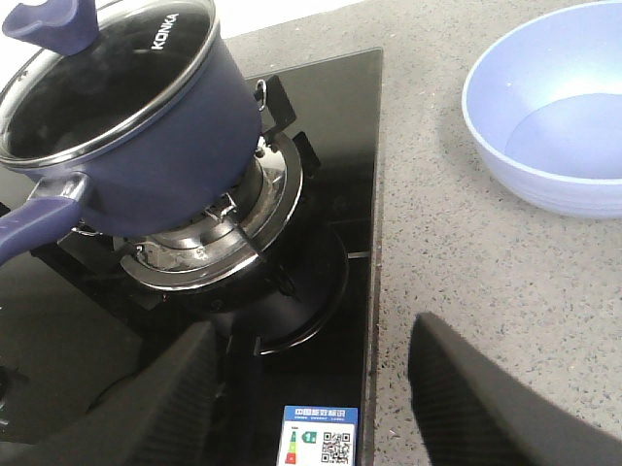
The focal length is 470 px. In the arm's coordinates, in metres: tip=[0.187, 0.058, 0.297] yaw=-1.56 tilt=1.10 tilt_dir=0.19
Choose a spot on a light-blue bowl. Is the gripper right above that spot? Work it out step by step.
Light-blue bowl: at (550, 108)
Going straight down, the gripper lands: below the image
Offset right in the image ≈ 0.127 m
Offset up in the image ≈ 0.226 m
Image right, in the arm's axes = (cos(yaw), sin(yaw)) = (cos(-1.56), sin(-1.56)) = (0.011, -1.000)
Image up, in the arm's axes = (-sin(yaw), cos(yaw)) = (1.000, 0.011)
Move = offset right × image right + offset up × image up = 0.127 × (0.011, -1.000) + 0.226 × (1.000, 0.011) = (0.227, -0.125) m
New position = tip + move = (0.187, 0.058) + (0.227, -0.125) = (0.414, -0.067) m
Distance to move = √(0.227² + (-0.125)²) = 0.259 m
Lined up (within 0.02 m)? 0.259 ≥ 0.02, so no
